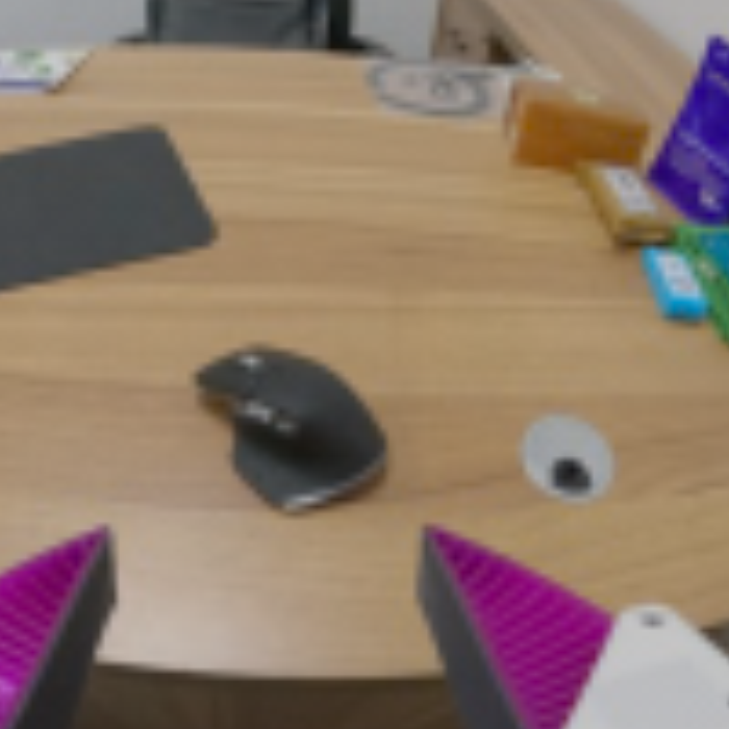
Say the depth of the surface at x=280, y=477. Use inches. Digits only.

13.9

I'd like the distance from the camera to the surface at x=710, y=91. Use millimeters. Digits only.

584

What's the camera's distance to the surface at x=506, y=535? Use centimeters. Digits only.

36.4

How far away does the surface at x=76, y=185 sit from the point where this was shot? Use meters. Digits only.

0.517

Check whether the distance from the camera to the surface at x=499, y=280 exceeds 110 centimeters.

No

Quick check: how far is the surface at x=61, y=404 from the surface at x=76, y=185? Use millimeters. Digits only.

247

